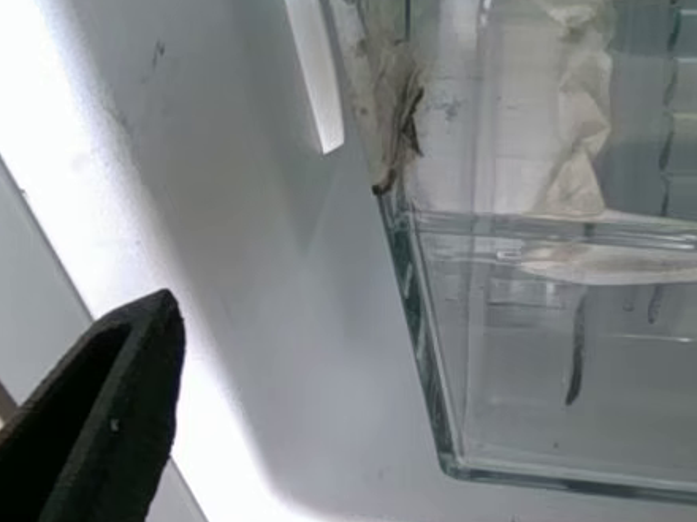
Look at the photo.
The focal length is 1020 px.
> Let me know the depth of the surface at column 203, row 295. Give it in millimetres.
The depth is 181 millimeters.
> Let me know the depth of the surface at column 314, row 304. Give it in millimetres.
The depth is 195 millimeters.
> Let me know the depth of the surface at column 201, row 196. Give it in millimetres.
The depth is 169 millimeters.
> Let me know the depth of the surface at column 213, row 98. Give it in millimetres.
The depth is 161 millimeters.
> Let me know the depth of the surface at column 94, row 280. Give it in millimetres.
The depth is 175 millimeters.
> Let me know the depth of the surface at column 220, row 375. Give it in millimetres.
The depth is 194 millimeters.
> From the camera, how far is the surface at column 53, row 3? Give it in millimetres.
The camera is 139 millimeters from the surface at column 53, row 3.
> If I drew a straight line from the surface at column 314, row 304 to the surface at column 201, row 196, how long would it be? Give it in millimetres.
36 millimeters
